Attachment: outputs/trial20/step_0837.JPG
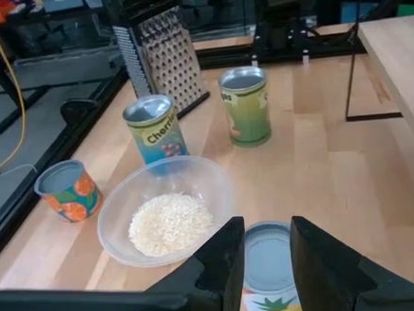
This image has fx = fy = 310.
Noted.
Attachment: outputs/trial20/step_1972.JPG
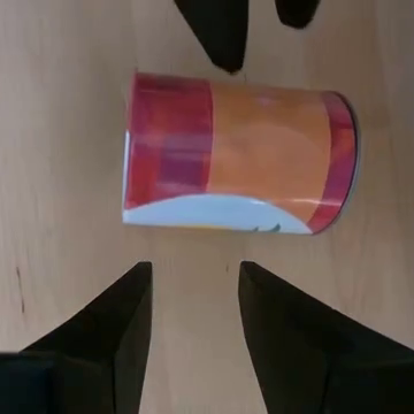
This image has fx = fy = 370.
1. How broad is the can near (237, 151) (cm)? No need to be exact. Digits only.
6
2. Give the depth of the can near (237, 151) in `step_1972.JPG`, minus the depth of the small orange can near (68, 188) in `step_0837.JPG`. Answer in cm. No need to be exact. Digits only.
-25
